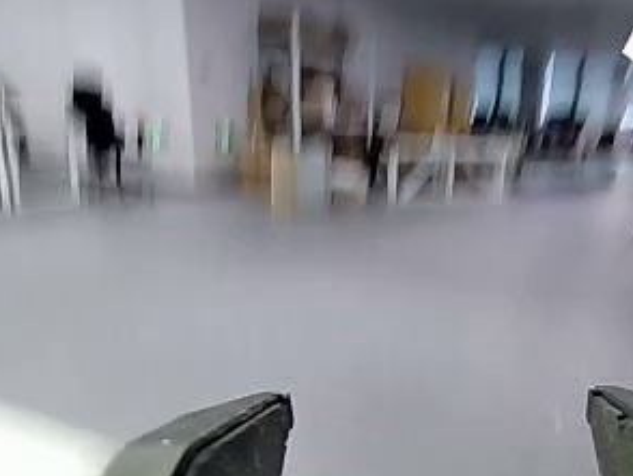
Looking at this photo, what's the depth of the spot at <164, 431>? 8.3 centimeters
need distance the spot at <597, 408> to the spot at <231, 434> 5.3 centimeters
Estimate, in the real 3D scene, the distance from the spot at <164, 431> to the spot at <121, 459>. 0.8 centimeters
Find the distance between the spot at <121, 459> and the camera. 7.6 centimeters
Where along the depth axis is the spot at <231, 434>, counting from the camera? 8.0 centimeters
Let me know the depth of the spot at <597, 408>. 9.0 centimeters
